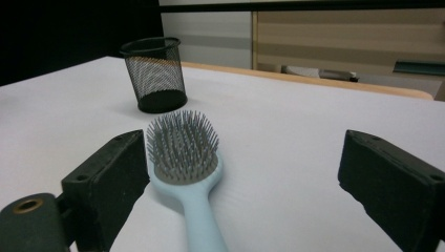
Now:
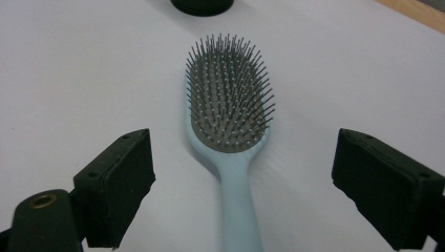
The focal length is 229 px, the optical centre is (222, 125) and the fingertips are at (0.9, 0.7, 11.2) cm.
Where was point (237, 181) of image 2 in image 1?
[197, 203]
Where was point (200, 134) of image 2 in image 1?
[162, 176]
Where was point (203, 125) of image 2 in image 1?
[163, 169]
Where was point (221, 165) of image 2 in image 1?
[183, 195]
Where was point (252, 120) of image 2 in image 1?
[205, 158]
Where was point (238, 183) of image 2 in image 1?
[199, 204]
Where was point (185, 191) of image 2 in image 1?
[152, 231]
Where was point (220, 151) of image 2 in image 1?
[180, 185]
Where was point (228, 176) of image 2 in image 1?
[190, 202]
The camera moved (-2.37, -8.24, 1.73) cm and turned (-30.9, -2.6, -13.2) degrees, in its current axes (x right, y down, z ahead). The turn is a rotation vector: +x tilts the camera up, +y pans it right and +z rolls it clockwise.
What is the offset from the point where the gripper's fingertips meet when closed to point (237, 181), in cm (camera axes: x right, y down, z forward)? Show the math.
Same point in image 1: (197, 203)
Lens distortion: small
Without the rotation = (197, 203) rotated by (30.9, 2.6, 13.2) degrees = (206, 71)
Parallax in y = 71 - 181 = -110 px
Pixels from centre = 71 - 125 = -54 px
Depth = (focal length * move down - pixels from centre * move ahead) / parallax = (229 * (-8.24) - (-54) * 1.73) / (-110) = (-1886.96 - (-93.42)) / (-110) = -1793.54 / (-110) = 16.3 cm
Right of the camera = (x - centre x) * depth / focal length = (237 - 222) * 16.3 / 229 = 1.1 cm
Down from the camera = (y - centre y) * depth / focal length = (181 - 125) * 16.3 / 229 = 4.0 cm
Offset = (right, down, depth) - fingertips = (1.1, 4.0, 16.3) - (0.9, 0.7, 11.2) = (0.2, 3.3, 5.1) cm
Between the fingers? no
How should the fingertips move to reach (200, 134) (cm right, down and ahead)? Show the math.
Same point in image 1: (162, 176)
Lens distortion: small
Without the rotation = (162, 176) rotated by (30.9, 2.6, 13.2) degrees = (175, 35)
Parallax in y = 35 - 134 = -99 px
Pixels from centre = 35 - 125 = -90 px
Depth = (focal length * move down - pixels from centre * move ahead) / parallax = (229 * (-8.24) - (-90) * 1.73) / (-99) = (-1886.96 - (-155.7)) / (-99) = -1731.26 / (-99) = 17.5 cm
Right of the camera = (x - centre x) * depth / focal length = (200 - 222) * 17.5 / 229 = -1.7 cm
Down from the camera = (y - centre y) * depth / focal length = (134 - 125) * 17.5 / 229 = 0.7 cm
Offset = (right, down, depth) - fingertips = (-1.7, 0.7, 17.5) - (0.9, 0.7, 11.2) = (-2.6, 0.0, 6.3) cm
Between the fingers? no
